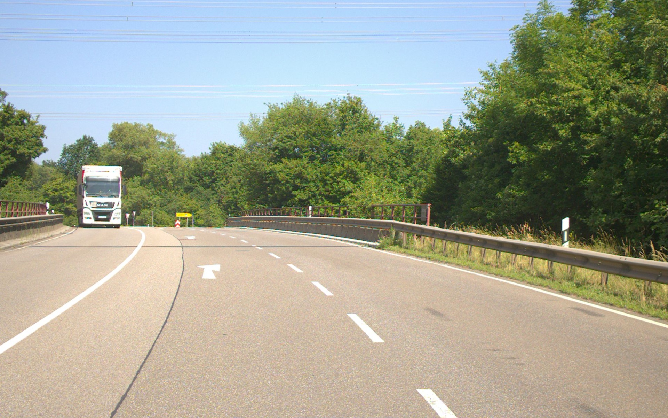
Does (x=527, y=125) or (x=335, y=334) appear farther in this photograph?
(x=527, y=125)

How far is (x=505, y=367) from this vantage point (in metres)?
10.7

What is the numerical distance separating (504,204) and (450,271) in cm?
1416

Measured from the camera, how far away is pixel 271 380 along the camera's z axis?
9771 millimetres

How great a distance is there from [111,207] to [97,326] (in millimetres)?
64863

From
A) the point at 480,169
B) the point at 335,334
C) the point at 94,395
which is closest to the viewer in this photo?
the point at 94,395

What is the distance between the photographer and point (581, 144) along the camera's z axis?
111ft

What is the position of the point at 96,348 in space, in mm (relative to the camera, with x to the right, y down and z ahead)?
(-2295, 1394, 11630)

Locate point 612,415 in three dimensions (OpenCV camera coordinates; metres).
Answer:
(1.95, 1.45, 8.30)

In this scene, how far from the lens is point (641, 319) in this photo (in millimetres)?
14932

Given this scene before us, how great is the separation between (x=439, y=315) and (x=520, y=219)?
74.3 ft

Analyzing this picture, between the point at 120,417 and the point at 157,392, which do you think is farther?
the point at 157,392

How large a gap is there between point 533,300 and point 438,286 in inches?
111

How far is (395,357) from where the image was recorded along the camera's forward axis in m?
11.2

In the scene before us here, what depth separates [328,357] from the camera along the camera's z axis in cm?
1117

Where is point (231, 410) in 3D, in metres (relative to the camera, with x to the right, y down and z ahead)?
(-0.71, 1.44, 8.43)

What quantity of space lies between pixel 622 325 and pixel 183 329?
16.9ft

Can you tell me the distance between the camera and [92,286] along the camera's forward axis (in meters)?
19.5

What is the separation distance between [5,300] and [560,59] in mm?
22014

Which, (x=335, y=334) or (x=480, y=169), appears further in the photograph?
(x=480, y=169)

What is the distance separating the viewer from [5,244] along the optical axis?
3341 centimetres

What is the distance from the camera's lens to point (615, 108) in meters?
32.4

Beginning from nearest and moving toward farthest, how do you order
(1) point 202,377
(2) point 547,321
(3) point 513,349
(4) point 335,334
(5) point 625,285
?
(1) point 202,377 < (3) point 513,349 < (4) point 335,334 < (2) point 547,321 < (5) point 625,285
